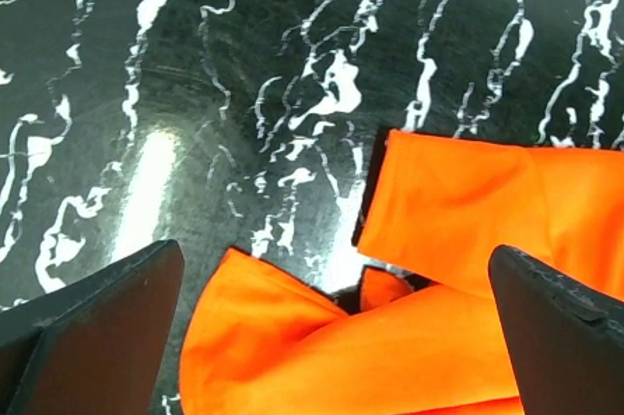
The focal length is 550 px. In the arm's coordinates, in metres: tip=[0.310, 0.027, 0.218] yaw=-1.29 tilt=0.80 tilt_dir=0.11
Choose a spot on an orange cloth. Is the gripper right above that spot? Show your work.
Orange cloth: pixel (378, 411)
Spot straight below the gripper: (281, 187)
Error right in the picture ≈ 0.060 m
Error up in the picture ≈ -0.140 m
Picture right, in the arm's axes = (cos(yaw), sin(yaw)) = (cos(-1.29), sin(-1.29)) = (0.277, -0.961)
Picture up, in the arm's axes = (-sin(yaw), cos(yaw)) = (0.961, 0.277)
Move = error right * picture right + error up * picture up = 0.060 * (0.277, -0.961) + (-0.140) * (0.961, 0.277) = (-0.118, -0.096) m
New position = tip + move = (0.310, 0.027) + (-0.118, -0.096) = (0.192, -0.069) m
Length of the move = sqrt((-0.118)^2 + (-0.096)^2) = 0.152 m
Lined up (within 0.02 m)? 0.152 >= 0.02, so no
